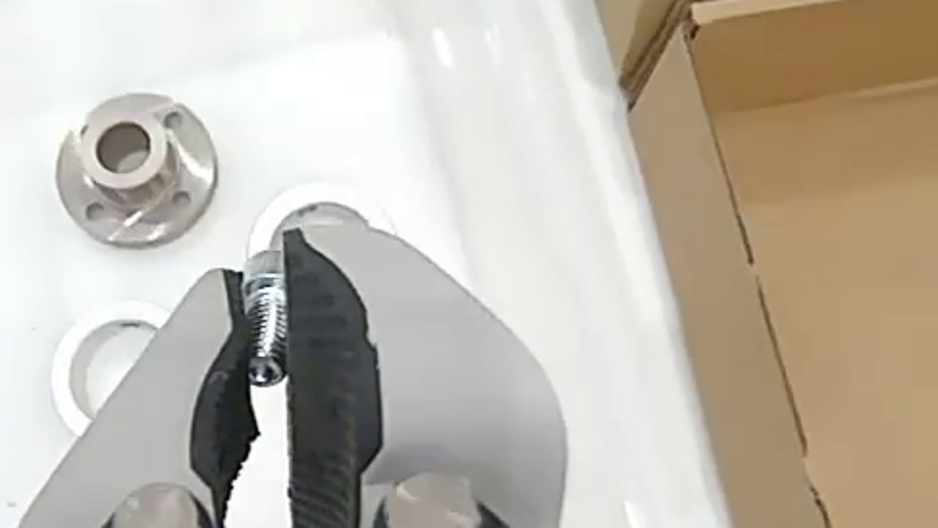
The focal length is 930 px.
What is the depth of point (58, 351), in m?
0.303
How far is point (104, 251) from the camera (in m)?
0.324
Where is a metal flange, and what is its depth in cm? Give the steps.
Position in the image: (137, 172)
Edge pixels: (56, 170), (216, 170)
Size in the image = 216 - 56 = 160 px
Real size ~ 5.4 cm
Distance from the camera = focal length * real size / size in the image = 930 * 5.4 / 160 = 31.4 cm
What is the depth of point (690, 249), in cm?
28.9
